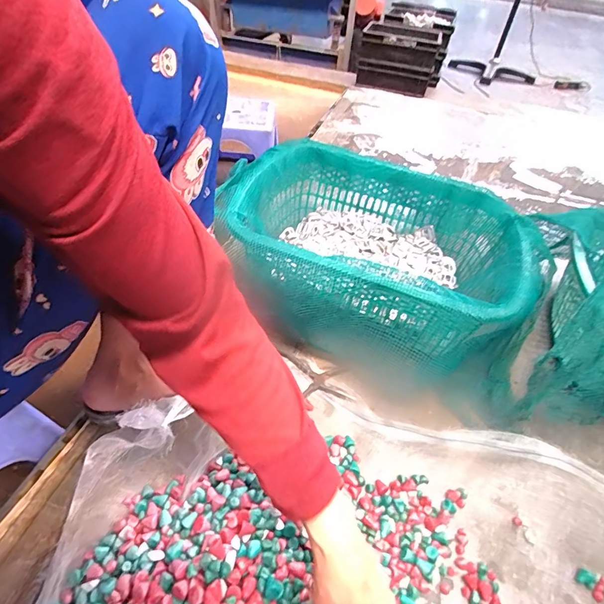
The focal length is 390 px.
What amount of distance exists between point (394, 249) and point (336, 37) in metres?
1.806

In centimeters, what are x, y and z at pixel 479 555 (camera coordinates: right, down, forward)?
(20.4, 29.2, 44.4)

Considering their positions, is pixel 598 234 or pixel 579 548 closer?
pixel 579 548

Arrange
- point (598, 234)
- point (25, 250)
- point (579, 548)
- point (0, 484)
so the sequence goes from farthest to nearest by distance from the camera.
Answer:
point (598, 234) > point (0, 484) > point (579, 548) > point (25, 250)

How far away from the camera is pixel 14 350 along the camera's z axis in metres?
0.342

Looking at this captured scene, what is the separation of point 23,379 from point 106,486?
0.464 ft

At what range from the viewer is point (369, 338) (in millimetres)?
655

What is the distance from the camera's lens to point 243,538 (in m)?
0.383

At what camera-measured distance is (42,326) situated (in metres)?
0.346

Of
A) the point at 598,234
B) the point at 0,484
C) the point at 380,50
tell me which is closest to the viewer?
the point at 0,484

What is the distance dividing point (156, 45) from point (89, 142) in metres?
0.156

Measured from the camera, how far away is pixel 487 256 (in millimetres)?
711

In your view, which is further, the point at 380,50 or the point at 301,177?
the point at 380,50

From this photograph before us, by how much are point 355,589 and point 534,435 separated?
0.368m

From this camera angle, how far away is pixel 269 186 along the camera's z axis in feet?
2.276

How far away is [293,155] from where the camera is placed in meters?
0.732

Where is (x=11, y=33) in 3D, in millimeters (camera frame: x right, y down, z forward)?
(-101, -93, 133)

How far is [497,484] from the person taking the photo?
0.499 meters

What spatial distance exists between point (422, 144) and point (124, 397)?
1290 millimetres

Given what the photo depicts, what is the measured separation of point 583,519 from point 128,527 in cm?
53.1

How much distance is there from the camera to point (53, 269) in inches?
12.93

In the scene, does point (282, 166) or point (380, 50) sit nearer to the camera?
point (282, 166)

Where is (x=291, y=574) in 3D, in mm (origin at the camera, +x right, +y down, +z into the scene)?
(-10, 264, 374)
